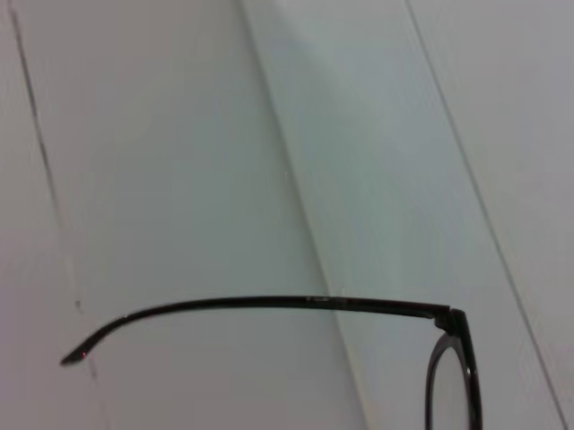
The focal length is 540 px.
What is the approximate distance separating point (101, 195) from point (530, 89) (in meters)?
0.497

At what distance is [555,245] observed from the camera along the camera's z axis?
18.41 inches

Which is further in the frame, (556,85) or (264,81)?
(264,81)

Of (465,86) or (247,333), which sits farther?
(247,333)

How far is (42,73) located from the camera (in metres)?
0.677

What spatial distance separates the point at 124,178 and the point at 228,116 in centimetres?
16.7

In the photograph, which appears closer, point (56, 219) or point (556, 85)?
point (556, 85)

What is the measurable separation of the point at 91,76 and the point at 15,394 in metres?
0.390

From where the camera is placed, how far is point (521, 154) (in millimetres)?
476

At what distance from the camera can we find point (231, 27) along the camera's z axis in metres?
0.751

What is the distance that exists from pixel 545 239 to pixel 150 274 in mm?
452

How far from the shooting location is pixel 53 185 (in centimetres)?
66.7

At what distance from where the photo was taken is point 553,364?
0.488 metres

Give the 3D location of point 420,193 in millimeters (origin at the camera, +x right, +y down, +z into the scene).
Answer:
(139, -26, 594)

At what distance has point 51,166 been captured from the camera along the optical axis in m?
0.670

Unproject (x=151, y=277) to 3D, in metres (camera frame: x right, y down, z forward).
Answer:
(-0.178, 0.076, 0.682)

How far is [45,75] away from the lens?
2.229ft

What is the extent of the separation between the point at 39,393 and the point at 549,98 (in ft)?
1.978

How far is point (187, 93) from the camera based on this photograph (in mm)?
739

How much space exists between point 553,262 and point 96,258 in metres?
0.504

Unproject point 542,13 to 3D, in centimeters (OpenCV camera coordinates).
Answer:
(20.0, -16.3, 44.0)
